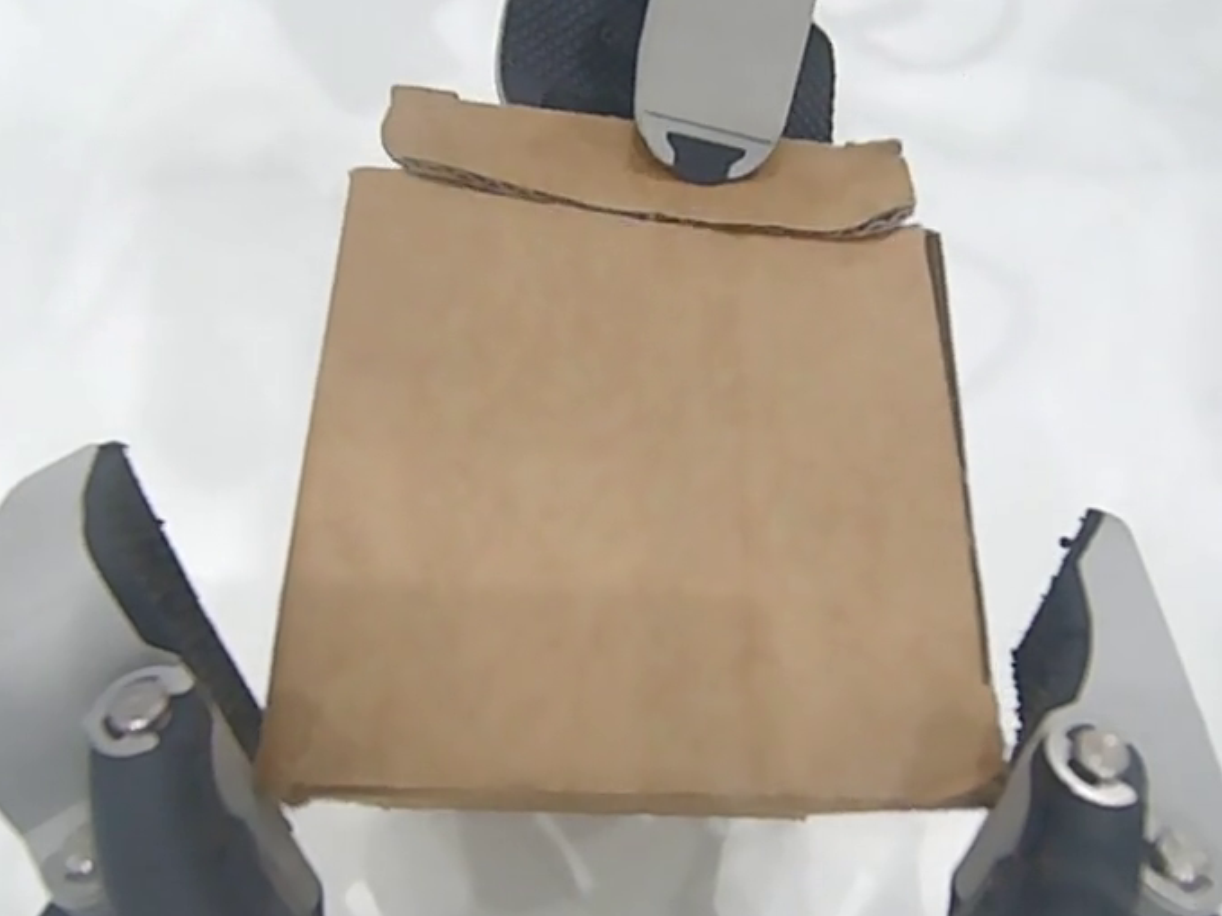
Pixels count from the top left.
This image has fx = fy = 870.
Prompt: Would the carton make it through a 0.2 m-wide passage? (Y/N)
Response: Y

